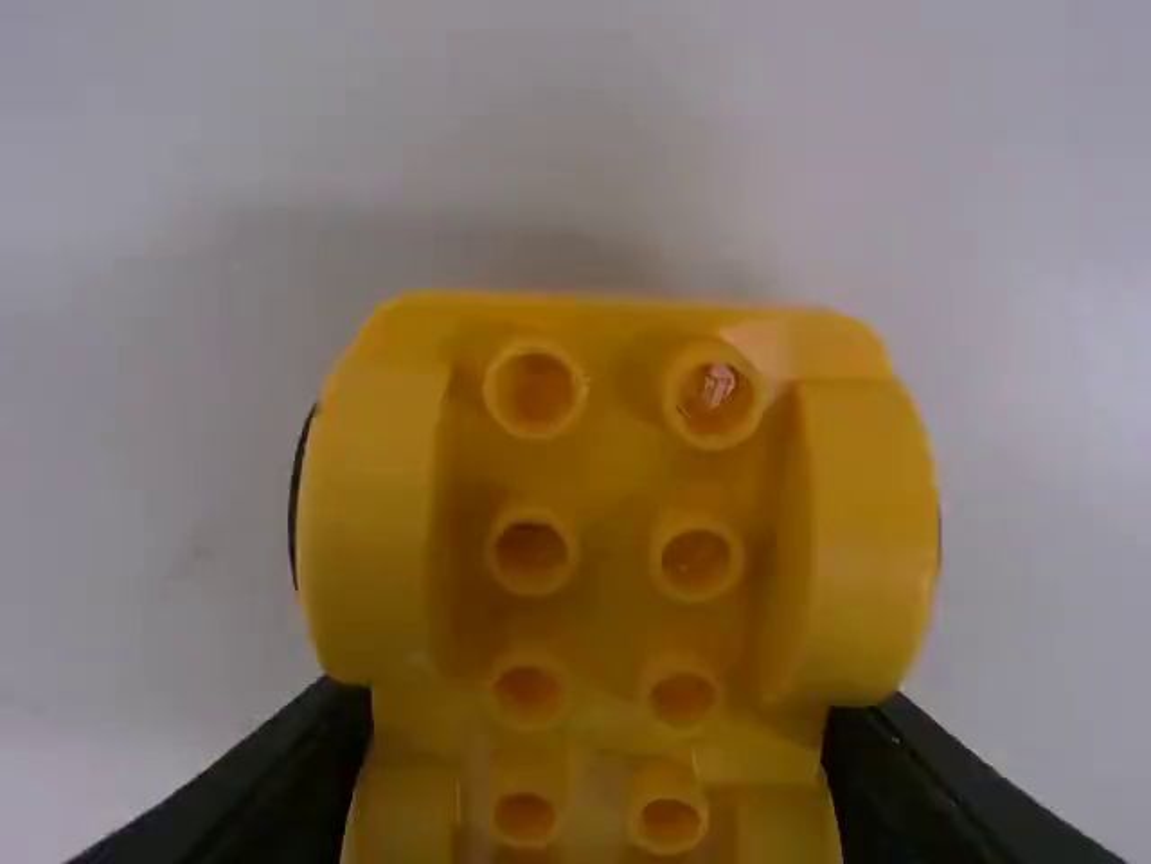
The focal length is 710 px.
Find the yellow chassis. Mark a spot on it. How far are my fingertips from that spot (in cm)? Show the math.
Where the fingertips would meet: pixel (594, 694), depth ≈ 9.5 cm
Yellow chassis: pixel (615, 472), depth ≈ 6.6 cm
Forward = object depth − fingertip depth = 6.6 − 9.5 = -2.9 cm
Right of the fingertips ≈ 0.2 cm
Down from the fingertips ≈ -3.1 cm
Straight-line distance = √(forward² + right² + down²) = √((-2.9)² + 0.2² + (-3.1)²) = 4.2 cm
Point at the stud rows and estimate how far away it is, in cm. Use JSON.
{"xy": [531, 557], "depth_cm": 6.7}
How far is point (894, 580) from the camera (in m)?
0.061
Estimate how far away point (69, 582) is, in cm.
10.6
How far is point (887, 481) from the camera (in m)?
0.062
